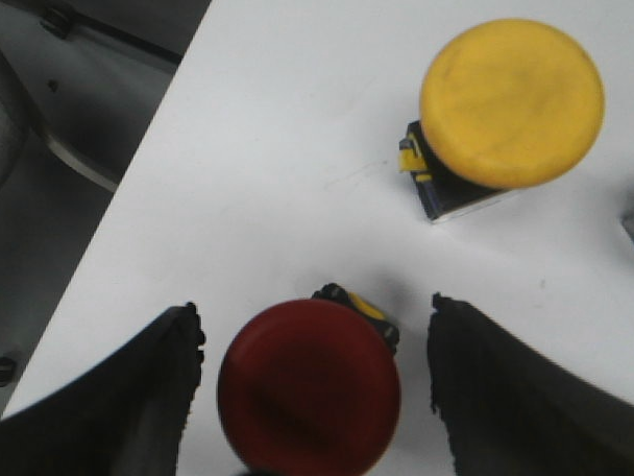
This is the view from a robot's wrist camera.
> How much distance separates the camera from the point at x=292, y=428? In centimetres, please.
10.5 centimetres
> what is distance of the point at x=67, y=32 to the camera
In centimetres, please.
123.9 centimetres
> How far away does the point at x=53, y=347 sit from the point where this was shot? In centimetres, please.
18.7 centimetres
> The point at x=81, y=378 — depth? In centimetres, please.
8.3 centimetres
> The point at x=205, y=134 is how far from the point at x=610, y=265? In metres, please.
0.151 metres
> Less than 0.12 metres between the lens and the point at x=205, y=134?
No
